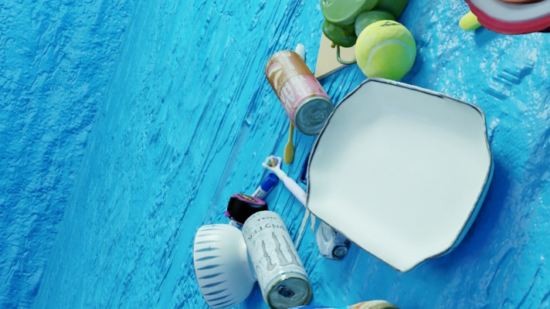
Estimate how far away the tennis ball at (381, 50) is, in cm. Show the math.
Edges: (354, 50), (416, 50)
True size across the view ≈ 6.6 cm
Size in the image = 416 − 354 = 62 px
Focal length ≈ 710 px
Distance from the camera = focal length × true size / size in the image = 710 × 6.6 / 62 = 75.6 cm
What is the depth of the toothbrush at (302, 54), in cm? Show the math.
Edges: (301, 43), (288, 164)
True size across the view ≈ 17.4 cm
Size in the image = √((301 − 288)² + (164 − 43)²) = 122 px
Distance from the camera = focal length × true size / size in the image = 710 × 17.4 / 122 = 101.3 cm
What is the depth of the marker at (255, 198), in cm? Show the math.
Edges: (228, 218), (276, 176)
True size across the view ≈ 9.5 cm
Size in the image = √((276 − 228)² + (218 − 176)²) = 64 px
Distance from the camera = focal length × true size / size in the image = 710 × 9.5 / 64 = 105.4 cm
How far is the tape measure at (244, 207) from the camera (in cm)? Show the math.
Edges: (226, 209), (267, 209)
True size across the view ≈ 5.9 cm
Size in the image = 267 − 226 = 41 px
Distance from the camera = focal length × true size / size in the image = 710 × 5.9 / 41 = 102.2 cm
